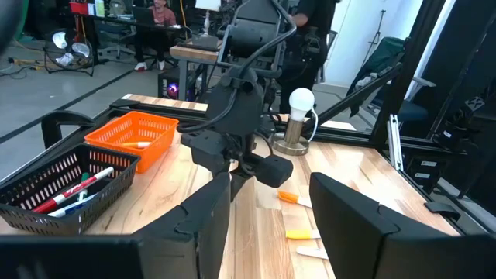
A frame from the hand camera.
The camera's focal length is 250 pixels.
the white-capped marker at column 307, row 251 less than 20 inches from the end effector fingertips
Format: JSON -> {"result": true}
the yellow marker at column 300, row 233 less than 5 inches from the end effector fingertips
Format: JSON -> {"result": false}
